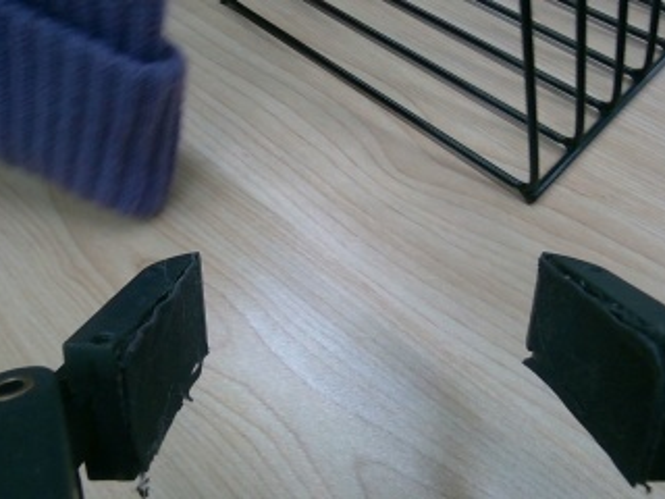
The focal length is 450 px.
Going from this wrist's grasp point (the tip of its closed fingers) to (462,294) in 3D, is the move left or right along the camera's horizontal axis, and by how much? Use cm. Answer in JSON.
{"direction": "right", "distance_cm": 3.6}

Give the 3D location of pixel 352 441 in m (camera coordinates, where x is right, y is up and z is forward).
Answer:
(0.006, -0.055, 0.129)

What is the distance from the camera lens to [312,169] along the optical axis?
181 millimetres

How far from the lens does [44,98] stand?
0.14 meters

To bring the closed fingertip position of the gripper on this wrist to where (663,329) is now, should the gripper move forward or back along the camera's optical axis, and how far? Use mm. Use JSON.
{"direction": "back", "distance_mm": 47}

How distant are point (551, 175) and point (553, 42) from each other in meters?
0.09

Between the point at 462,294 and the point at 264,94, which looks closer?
the point at 462,294

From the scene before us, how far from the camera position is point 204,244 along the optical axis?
0.16 m

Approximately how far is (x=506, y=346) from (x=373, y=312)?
0.04 m

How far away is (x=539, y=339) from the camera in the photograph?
9.1 cm

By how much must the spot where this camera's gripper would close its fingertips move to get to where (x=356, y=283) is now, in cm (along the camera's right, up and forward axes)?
(0.0, -0.5, 4.3)

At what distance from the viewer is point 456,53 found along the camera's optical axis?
0.719ft

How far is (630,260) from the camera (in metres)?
0.16

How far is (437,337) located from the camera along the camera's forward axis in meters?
0.14

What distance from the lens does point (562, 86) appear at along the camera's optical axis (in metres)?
0.20

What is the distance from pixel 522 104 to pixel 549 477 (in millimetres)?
149

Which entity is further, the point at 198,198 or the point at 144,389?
the point at 198,198

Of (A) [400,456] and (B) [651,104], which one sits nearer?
(A) [400,456]

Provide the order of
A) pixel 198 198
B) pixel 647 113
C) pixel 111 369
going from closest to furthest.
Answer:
pixel 111 369
pixel 198 198
pixel 647 113

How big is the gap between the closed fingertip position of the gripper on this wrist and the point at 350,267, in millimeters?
46

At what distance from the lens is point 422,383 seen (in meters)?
0.14

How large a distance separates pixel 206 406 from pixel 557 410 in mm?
104

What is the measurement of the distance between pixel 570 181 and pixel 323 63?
0.12 meters

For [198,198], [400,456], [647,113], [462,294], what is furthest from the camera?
[647,113]

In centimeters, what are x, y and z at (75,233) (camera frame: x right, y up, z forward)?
(-9.5, 0.6, 16.6)

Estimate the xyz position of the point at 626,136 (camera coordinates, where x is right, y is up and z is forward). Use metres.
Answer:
(0.125, 0.048, 0.191)

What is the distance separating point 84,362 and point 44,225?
13.2cm
